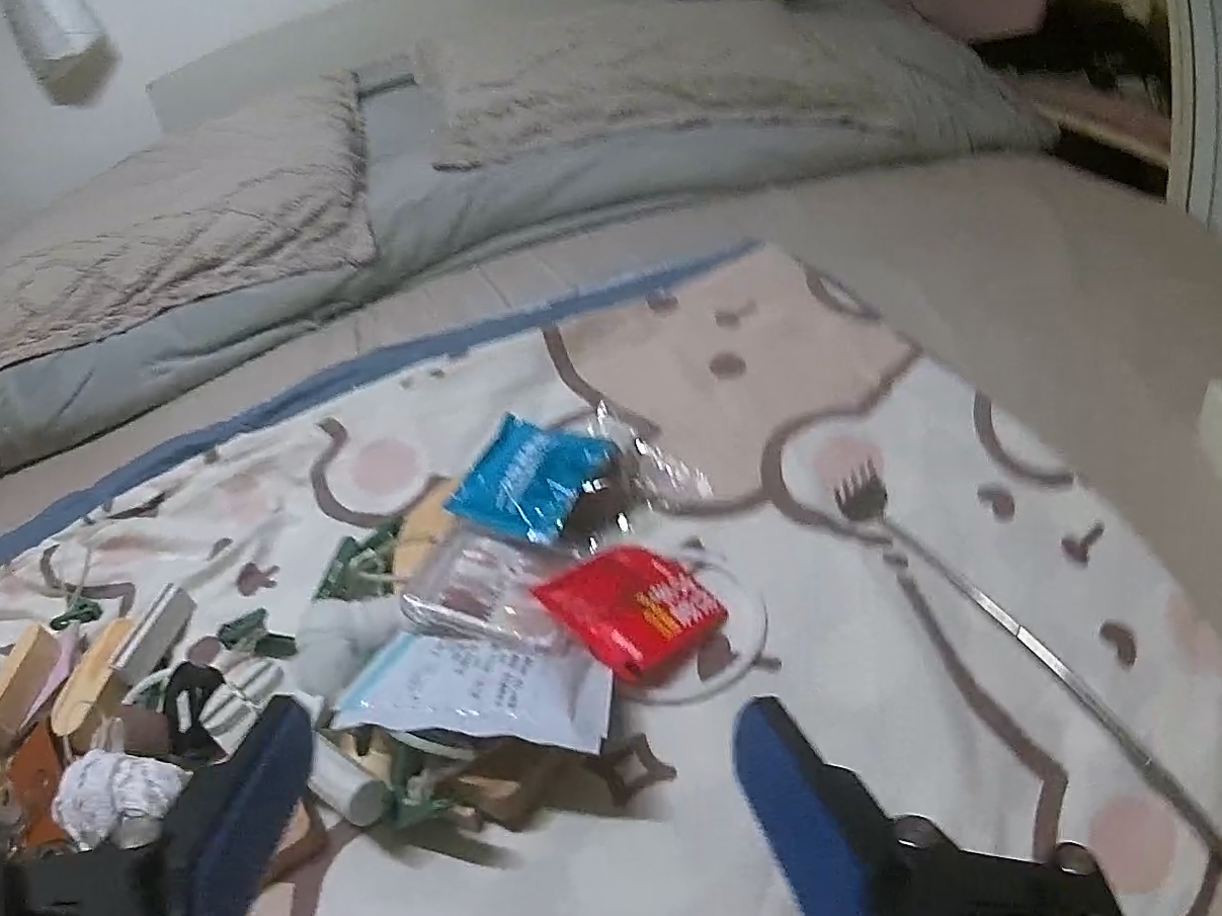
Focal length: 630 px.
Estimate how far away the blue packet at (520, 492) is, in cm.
31.2
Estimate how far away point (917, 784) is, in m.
0.176
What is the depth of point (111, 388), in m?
0.610
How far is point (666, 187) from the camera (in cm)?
65.6
